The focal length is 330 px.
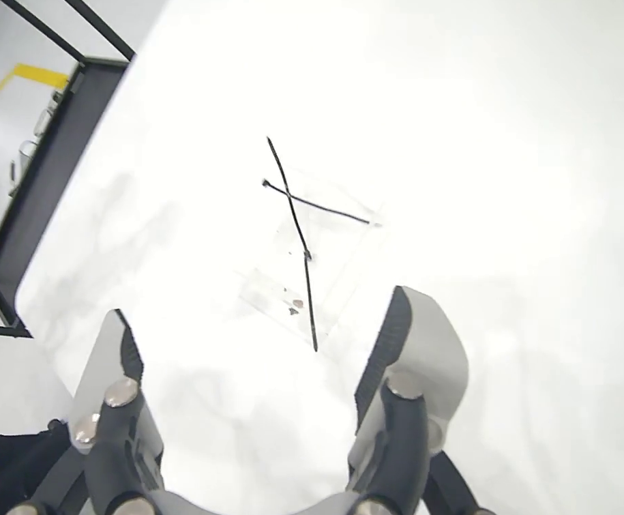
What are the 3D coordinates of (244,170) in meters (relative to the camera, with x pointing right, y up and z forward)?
(-0.072, 0.089, 0.341)

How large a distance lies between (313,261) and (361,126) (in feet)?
0.424

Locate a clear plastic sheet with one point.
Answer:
[339, 266]

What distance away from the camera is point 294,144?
32.8 centimetres

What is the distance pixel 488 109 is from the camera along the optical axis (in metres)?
0.271

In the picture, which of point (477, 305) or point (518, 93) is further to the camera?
point (518, 93)

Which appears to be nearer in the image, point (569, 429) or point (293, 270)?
point (569, 429)

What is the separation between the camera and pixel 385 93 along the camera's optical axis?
308mm

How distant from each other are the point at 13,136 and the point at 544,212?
2.633m

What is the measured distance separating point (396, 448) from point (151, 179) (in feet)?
1.349

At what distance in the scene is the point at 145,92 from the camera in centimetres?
44.0

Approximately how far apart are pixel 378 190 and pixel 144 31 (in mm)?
2042

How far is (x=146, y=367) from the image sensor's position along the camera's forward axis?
31.9 centimetres

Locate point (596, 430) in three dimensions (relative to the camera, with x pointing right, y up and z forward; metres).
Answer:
(0.166, -0.100, 0.195)

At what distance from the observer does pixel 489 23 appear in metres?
0.291

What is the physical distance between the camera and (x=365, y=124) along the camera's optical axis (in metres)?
0.306

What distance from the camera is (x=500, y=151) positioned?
259 millimetres

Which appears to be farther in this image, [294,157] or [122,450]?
[294,157]
